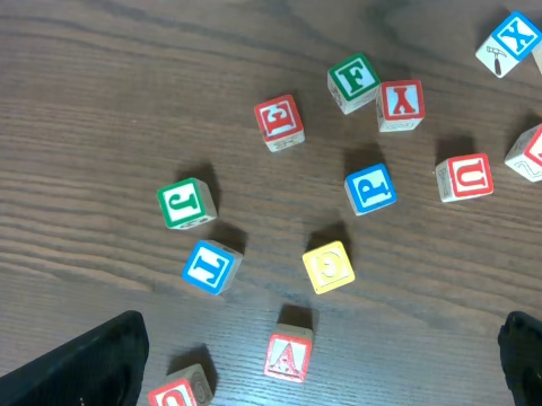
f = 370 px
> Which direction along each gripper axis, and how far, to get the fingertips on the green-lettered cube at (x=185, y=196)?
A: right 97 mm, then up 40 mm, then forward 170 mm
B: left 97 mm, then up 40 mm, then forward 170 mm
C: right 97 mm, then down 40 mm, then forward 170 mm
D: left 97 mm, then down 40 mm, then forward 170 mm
D
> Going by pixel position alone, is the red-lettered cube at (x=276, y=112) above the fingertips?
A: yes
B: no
A
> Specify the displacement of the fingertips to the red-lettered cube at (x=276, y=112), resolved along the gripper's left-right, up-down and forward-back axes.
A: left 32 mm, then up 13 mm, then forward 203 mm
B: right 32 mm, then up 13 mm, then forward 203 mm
A
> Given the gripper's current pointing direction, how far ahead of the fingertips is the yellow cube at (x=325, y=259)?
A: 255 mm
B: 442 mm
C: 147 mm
C
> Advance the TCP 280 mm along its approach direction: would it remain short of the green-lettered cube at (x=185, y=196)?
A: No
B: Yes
A
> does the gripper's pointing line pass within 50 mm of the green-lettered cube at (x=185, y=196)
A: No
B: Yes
A
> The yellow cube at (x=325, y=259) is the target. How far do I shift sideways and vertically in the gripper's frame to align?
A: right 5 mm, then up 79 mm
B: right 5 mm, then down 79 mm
B
